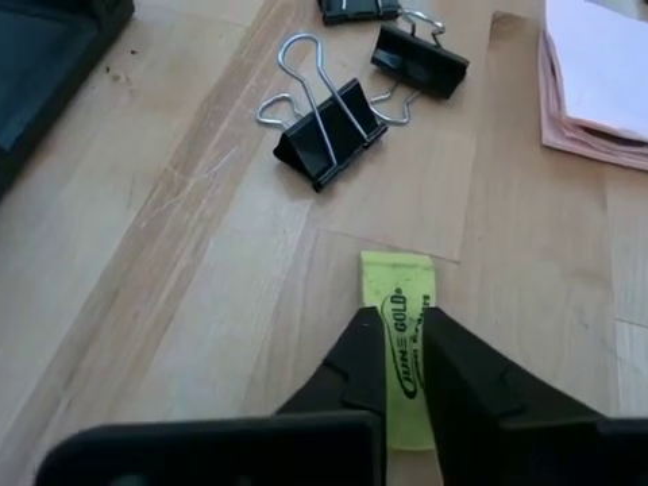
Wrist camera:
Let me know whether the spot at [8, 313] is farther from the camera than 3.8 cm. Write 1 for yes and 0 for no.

1

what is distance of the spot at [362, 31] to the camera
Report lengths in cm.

approx. 11.9 cm

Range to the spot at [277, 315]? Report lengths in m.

approx. 0.085 m

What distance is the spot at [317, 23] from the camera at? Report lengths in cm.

approx. 12.0 cm

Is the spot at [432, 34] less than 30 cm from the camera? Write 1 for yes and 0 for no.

1

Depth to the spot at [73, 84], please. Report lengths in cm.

approx. 11.2 cm

